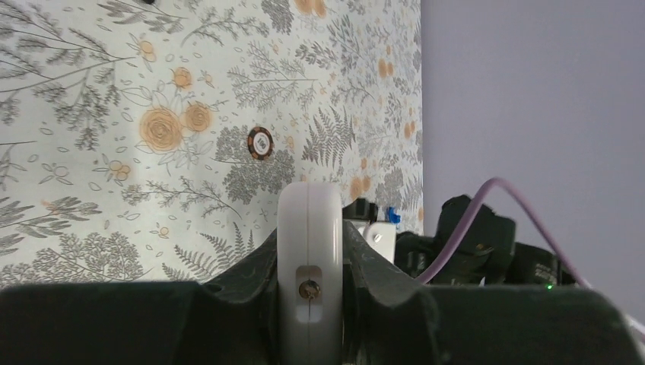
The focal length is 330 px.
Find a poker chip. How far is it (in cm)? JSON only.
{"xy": [261, 140], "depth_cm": 39.5}
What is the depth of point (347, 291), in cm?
9.3
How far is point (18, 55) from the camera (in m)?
0.216
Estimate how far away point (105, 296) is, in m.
0.034
